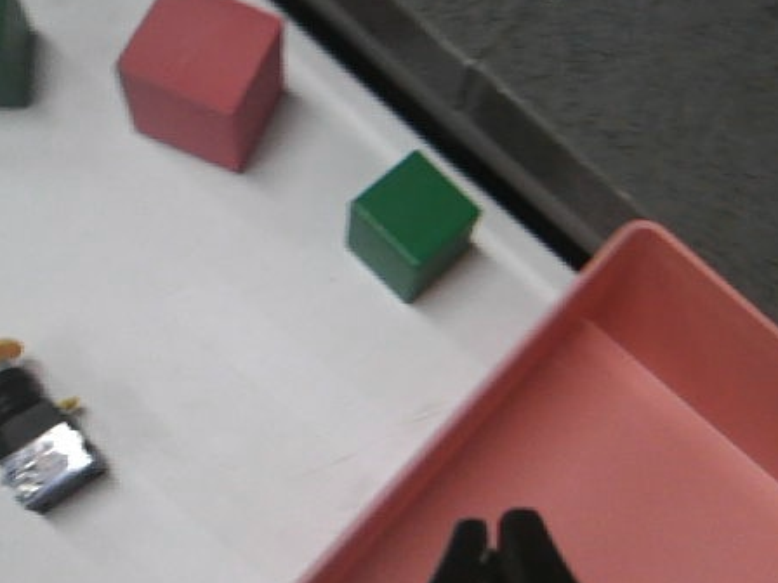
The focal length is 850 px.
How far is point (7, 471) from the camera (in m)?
0.365
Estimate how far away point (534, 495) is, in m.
0.434
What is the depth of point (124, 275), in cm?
42.7
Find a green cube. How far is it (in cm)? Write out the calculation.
Pixel: (414, 221)
Endpoints: (369, 266), (451, 184)
Span in the image = √((451 - 369)² + (266 - 184)²) = 116 px
True span ≈ 6.1 cm
Distance = focal length × true span / span in the image = 850 × 6.1 / 116 = 44.7 cm
